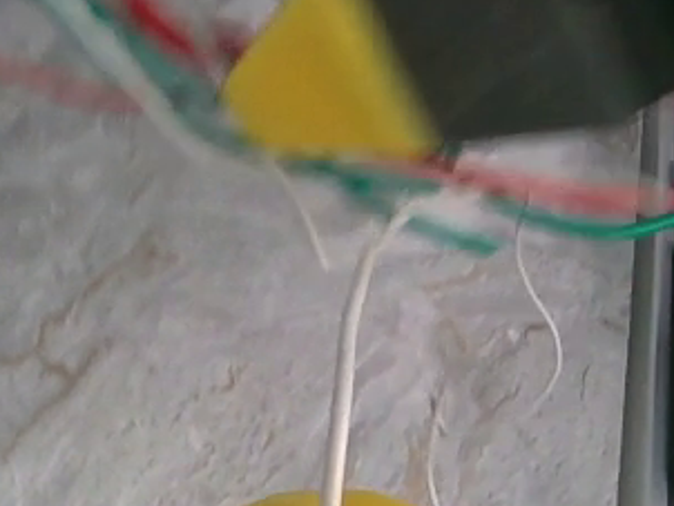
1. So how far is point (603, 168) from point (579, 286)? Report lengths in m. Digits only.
0.081
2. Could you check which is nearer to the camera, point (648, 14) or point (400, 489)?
point (648, 14)
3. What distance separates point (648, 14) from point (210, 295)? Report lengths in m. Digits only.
0.180
